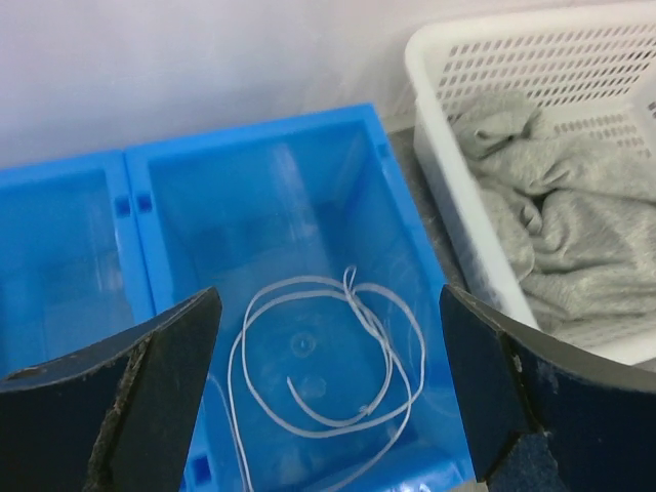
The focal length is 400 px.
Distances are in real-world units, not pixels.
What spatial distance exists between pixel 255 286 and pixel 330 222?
8.2 centimetres

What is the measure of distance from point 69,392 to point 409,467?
9.18 inches

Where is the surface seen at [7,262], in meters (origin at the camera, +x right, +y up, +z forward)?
(-0.221, -0.011, 0.268)

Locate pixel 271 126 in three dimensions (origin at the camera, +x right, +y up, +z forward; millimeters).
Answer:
(-38, 73, 241)

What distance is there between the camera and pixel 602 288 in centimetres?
27.3

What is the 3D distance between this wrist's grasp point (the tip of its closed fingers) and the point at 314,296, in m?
0.172

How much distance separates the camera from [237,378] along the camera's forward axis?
0.290m

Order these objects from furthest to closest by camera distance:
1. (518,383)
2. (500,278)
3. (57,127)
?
(57,127)
(500,278)
(518,383)

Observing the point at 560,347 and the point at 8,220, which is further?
the point at 8,220

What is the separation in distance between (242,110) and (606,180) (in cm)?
28.9

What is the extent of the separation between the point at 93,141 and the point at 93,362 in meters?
0.258

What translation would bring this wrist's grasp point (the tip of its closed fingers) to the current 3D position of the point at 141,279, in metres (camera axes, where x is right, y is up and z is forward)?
(-0.094, 0.003, 0.050)

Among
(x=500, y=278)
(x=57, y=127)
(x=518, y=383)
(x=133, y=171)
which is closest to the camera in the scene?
(x=518, y=383)

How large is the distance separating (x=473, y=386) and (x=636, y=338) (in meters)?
0.192

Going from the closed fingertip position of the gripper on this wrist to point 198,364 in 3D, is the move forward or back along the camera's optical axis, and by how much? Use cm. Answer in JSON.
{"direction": "back", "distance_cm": 2.6}

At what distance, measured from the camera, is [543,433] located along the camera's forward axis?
0.076 metres

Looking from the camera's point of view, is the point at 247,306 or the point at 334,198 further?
the point at 334,198

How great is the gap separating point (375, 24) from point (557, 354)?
0.276m

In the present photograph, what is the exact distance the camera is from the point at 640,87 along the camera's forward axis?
429 mm

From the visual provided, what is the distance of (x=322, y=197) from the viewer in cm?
32.6

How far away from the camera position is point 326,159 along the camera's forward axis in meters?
0.277

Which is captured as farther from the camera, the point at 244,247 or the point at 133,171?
the point at 244,247

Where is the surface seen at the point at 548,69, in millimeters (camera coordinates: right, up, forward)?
(200, 165, 369)

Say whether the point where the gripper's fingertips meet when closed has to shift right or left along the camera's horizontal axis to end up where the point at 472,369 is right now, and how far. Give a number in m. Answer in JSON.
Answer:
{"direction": "right", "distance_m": 0.041}

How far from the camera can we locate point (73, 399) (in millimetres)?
66

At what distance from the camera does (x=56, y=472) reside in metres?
0.065

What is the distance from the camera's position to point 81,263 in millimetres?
297
